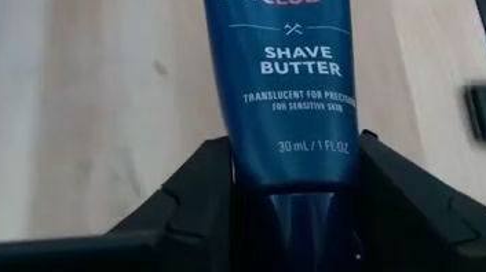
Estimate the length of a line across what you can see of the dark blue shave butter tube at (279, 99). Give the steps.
Actual span ≈ 3.0 cm
Opposite edges: (221, 103), (354, 94)
Span in pixels = √((354 - 221)² + (103 - 94)²) = 133 px
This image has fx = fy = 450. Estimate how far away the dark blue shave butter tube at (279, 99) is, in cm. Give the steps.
Depth = focal length × actual span / span in pixels = 450 × 3.0 / 133 = 10.2 cm
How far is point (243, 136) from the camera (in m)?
0.095
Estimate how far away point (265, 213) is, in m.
0.088
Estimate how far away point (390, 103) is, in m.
0.183
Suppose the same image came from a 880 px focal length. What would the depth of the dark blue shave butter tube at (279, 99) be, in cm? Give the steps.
Depth = focal length × actual span / span in pixels = 880 × 3.0 / 133 = 19.8 cm
